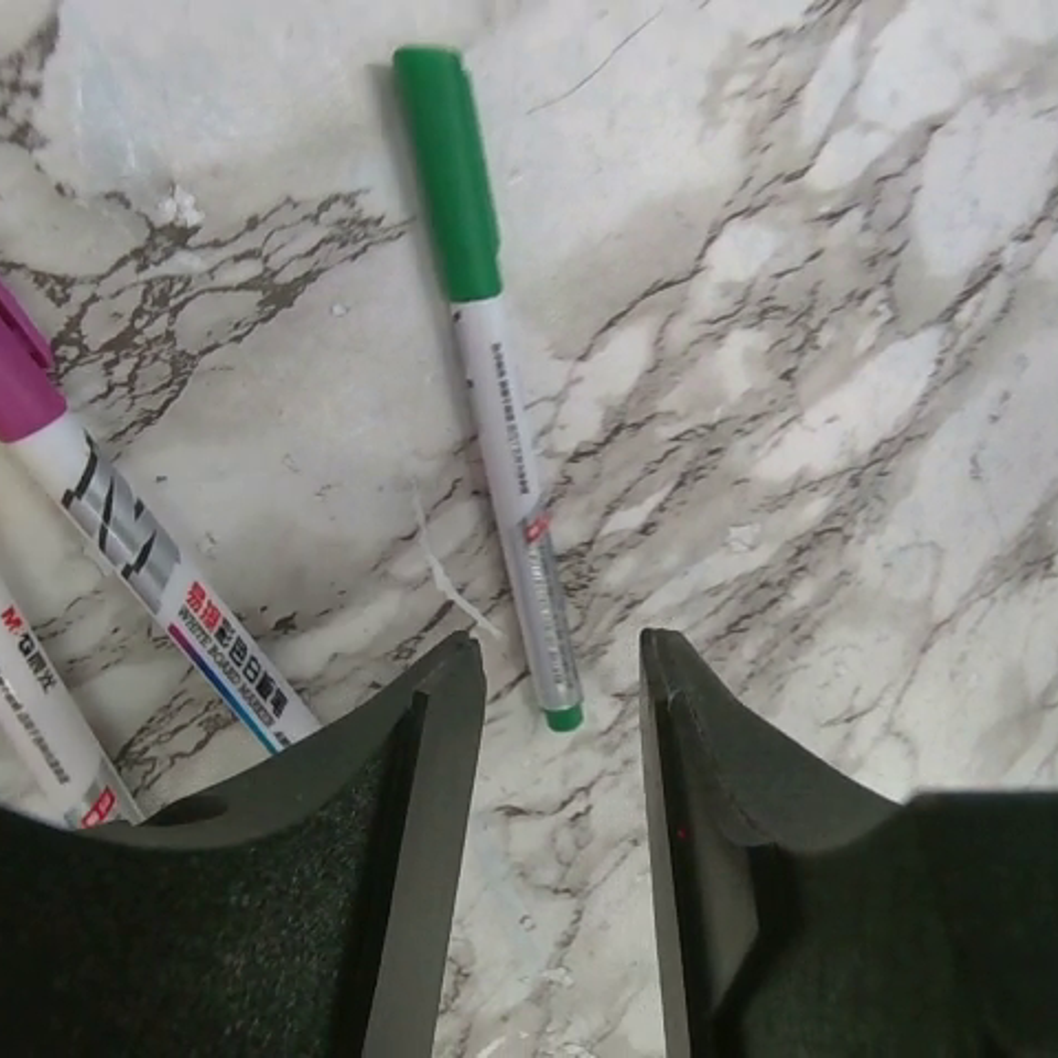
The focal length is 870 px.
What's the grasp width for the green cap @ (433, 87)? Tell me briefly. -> Approximately 1.1 cm.
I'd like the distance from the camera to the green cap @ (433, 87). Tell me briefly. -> Approximately 14.3 cm.
